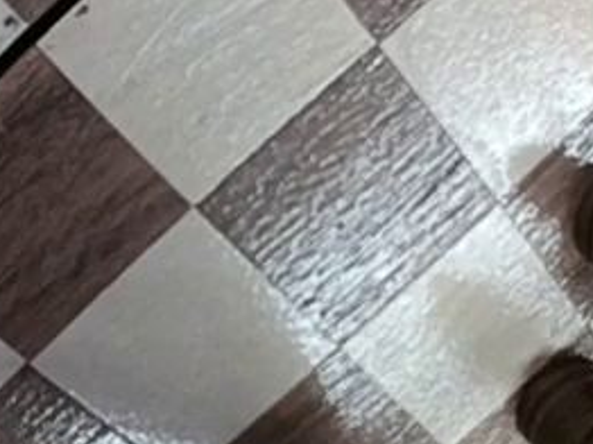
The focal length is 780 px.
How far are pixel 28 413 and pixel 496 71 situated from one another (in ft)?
0.257

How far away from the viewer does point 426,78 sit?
0.322ft

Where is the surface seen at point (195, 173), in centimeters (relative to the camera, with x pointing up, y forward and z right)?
(0.6, 9.5, -1.2)

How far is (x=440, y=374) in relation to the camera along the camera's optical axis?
115mm

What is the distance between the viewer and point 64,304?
9.6 cm

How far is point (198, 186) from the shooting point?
96mm

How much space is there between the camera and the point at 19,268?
9.3cm

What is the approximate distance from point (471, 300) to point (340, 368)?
0.071 ft

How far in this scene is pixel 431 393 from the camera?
0.116 metres

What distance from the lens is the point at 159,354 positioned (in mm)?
102

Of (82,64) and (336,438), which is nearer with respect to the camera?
(82,64)

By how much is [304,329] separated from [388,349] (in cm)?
1.4

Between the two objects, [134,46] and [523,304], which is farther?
[523,304]

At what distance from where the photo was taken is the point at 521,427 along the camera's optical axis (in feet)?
0.397

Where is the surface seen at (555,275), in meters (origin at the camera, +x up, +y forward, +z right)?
(-0.008, 0.114, 0.039)

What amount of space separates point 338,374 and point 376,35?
0.048 meters

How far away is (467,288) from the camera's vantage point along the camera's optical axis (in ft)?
0.363

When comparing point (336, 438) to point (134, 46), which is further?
point (336, 438)

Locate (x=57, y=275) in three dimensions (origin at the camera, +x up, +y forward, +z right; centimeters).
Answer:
(-0.7, 9.5, -3.0)

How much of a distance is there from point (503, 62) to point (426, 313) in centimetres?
3.7
